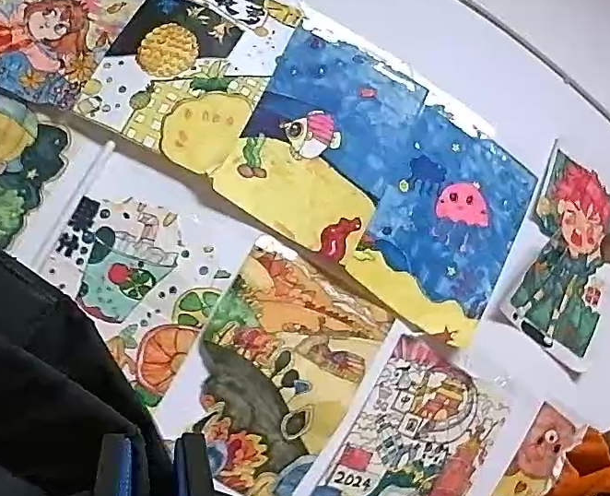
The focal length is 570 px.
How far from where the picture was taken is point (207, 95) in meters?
0.882

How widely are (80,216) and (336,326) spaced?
430mm

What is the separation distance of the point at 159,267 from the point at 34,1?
52.8 cm

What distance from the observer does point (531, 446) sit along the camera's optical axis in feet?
3.070

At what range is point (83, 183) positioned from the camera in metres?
0.832

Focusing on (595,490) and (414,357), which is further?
(414,357)

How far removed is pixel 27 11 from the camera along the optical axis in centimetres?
84.9

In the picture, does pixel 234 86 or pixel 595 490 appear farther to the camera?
pixel 234 86

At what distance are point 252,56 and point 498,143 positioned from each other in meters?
0.459

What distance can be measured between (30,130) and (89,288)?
0.278 m

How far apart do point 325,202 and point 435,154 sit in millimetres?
221

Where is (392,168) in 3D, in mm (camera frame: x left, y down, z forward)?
(-148, -130, 931)

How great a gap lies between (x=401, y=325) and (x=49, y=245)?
0.566 meters

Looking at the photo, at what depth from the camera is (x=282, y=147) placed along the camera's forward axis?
895mm

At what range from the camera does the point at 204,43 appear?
2.930ft

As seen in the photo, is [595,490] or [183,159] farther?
[183,159]

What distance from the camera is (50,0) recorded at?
0.860 m

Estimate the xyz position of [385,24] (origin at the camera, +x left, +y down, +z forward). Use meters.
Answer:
(-0.163, -0.399, 0.975)

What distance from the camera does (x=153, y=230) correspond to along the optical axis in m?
0.843

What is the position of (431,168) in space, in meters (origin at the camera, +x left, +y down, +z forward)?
(-0.218, -0.135, 0.948)

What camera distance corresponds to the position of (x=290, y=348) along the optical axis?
2.822 ft
